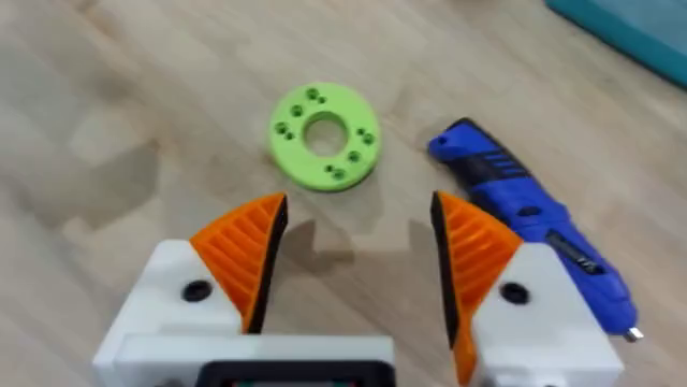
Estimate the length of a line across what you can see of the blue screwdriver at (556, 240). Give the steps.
Physical size ≈ 18.7 cm
Edge pixels: (444, 132), (636, 317)
Size in the image = sqrt((636 - 444)^2 + (317 - 132)^2) = 267 px
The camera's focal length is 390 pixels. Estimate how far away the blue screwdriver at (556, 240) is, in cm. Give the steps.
Depth = focal length * physical size / size in the image = 390 * 18.7 / 267 = 27.3 cm
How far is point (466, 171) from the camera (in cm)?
30.9
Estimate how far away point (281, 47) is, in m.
0.342
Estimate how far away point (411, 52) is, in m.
0.354
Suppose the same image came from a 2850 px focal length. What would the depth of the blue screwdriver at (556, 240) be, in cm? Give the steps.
Depth = focal length * physical size / size in the image = 2850 * 18.7 / 267 = 199.6 cm
